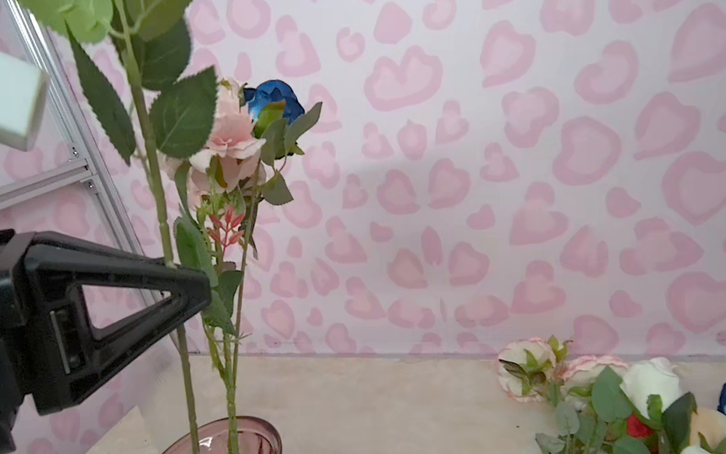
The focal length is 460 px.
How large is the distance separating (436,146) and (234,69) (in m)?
0.319

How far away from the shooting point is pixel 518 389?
1.844ft

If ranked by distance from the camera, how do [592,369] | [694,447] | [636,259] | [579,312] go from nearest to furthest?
[694,447], [592,369], [636,259], [579,312]

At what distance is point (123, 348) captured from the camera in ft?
0.661

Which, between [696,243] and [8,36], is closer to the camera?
[696,243]

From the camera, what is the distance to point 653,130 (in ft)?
1.787

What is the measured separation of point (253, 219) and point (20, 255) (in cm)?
16.5

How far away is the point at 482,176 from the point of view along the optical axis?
624 mm

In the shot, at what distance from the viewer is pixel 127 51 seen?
0.205 metres

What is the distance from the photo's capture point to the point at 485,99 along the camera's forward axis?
0.595 meters

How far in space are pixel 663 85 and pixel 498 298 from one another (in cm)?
29.0

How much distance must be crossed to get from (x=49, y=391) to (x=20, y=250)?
0.056m

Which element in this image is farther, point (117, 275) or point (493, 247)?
point (493, 247)

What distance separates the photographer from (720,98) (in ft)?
1.699

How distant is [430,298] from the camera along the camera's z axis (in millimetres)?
703

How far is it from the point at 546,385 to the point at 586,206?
0.679ft

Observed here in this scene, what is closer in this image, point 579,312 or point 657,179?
point 657,179

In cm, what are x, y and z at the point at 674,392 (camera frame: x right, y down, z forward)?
(27.6, 14.1, 42.6)

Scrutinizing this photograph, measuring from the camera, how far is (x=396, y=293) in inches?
28.35

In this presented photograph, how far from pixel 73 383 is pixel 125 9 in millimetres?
154

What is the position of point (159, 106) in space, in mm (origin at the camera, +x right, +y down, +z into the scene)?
(-98, -53, 221)

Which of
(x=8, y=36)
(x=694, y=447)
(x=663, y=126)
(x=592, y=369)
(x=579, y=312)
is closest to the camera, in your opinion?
(x=694, y=447)

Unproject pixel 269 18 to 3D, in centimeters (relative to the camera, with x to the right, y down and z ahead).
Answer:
(-13.1, -26.1, 66.0)
